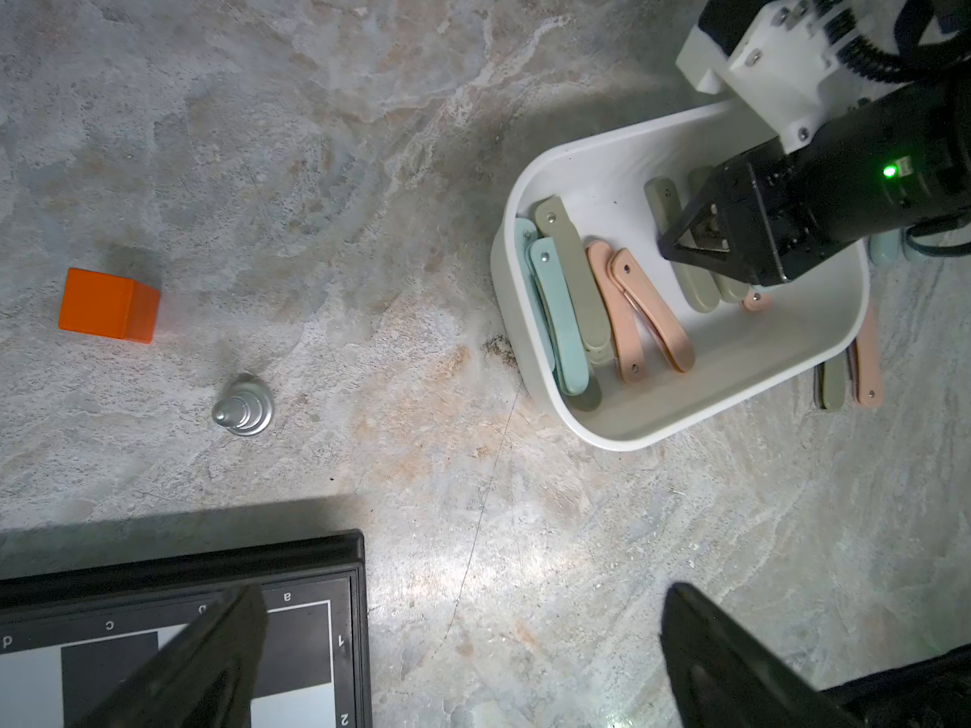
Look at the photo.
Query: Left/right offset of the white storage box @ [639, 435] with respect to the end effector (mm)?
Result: Best guess: 102 mm right.
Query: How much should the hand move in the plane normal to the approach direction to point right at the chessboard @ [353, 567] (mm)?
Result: Move 55 mm left and 97 mm down.
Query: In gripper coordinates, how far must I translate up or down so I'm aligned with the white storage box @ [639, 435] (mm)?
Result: It's 47 mm down in the gripper's frame.
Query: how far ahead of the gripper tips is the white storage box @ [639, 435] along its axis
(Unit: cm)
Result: About 12.8 cm, forward only.
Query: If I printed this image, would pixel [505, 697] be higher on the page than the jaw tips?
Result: No.
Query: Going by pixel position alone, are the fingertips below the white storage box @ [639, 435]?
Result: Yes.
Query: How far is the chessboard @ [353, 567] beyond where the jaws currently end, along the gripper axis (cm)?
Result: I'd say 8.7 cm.
